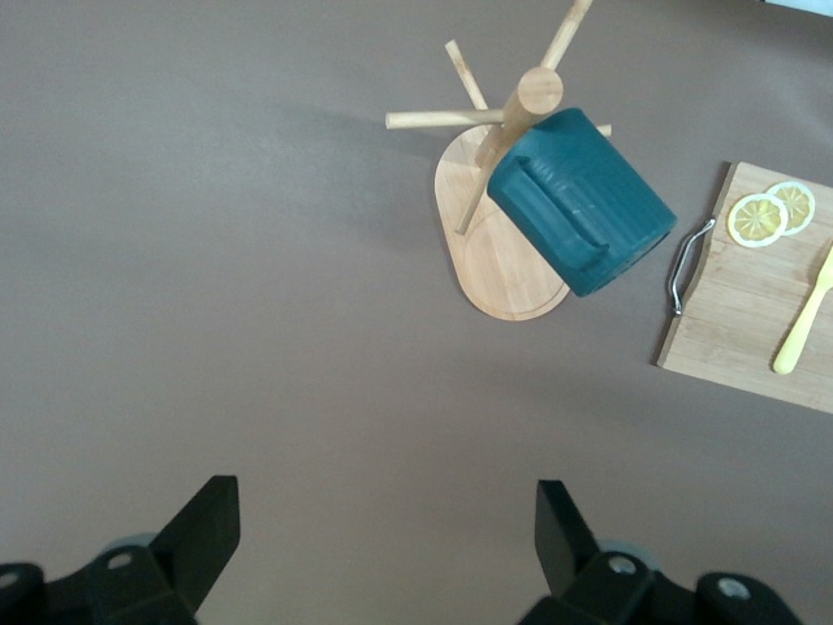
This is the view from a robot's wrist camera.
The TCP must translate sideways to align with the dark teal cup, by 9.6 cm right.
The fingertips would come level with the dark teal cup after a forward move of 14.0 cm.
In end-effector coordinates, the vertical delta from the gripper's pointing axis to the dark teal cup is 12.5 cm up.
